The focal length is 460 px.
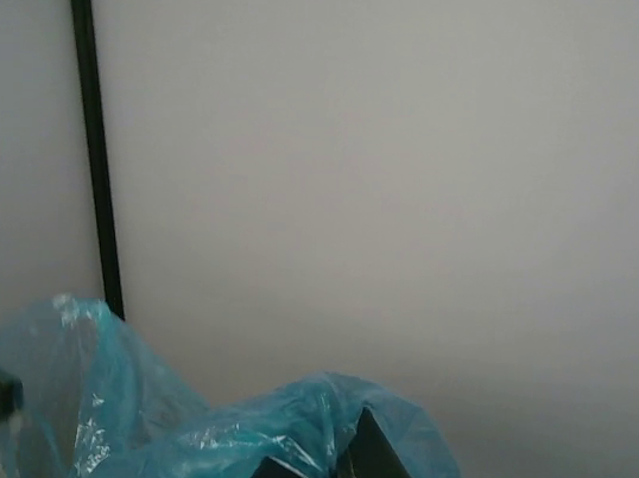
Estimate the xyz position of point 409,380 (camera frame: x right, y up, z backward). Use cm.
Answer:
(13.9, -22.0, -71.3)

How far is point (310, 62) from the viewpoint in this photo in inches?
26.55

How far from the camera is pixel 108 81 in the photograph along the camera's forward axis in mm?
934

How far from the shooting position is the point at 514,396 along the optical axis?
627 millimetres

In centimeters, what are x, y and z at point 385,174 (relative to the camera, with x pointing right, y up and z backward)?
(9.2, 9.0, -65.3)

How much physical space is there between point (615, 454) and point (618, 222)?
0.301 metres

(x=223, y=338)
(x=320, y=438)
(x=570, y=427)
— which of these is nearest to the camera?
(x=320, y=438)

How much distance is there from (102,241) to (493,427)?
88.1cm

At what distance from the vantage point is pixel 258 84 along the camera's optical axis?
734 mm

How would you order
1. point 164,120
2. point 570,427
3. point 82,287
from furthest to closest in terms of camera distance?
point 82,287 → point 164,120 → point 570,427

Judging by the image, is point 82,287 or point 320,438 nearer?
point 320,438

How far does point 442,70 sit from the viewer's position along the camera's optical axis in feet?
1.890

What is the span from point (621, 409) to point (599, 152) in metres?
0.316

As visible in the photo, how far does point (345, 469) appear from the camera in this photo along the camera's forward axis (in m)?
0.069

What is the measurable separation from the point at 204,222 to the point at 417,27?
506mm

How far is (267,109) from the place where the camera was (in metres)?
0.735

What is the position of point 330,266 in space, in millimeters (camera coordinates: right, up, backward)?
(18, -44, -742)

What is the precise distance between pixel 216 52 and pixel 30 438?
69.1cm

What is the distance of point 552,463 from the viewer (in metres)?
0.618

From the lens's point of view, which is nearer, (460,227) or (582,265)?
(582,265)

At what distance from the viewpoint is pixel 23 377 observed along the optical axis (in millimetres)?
207

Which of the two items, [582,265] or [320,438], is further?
[582,265]

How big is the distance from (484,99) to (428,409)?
0.459 metres
